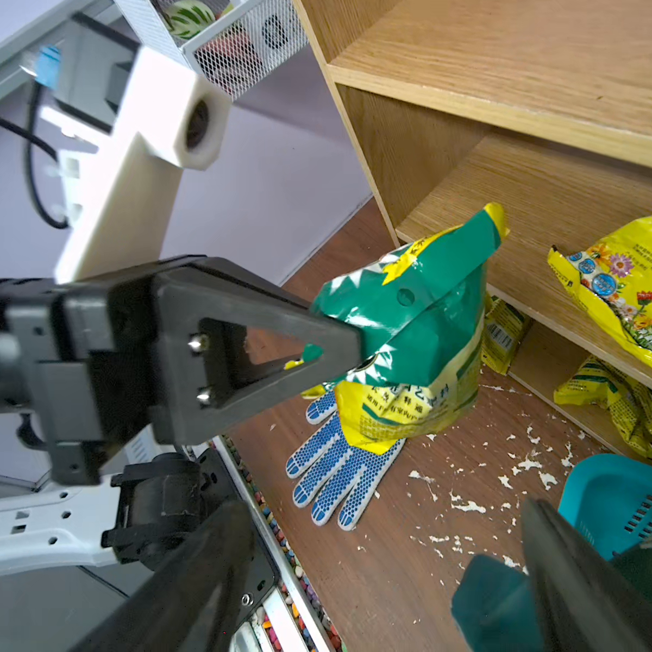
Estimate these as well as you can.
Input: which way to nudge the arm for the basket at (622, 499), left or right
Return JSON.
Output: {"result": "right"}
Input: How far is the basket at (622, 499) in front of your fingers, counting only the direction they point? Answer in mm. No need to be exact. Return JSON.
Output: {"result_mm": 126}
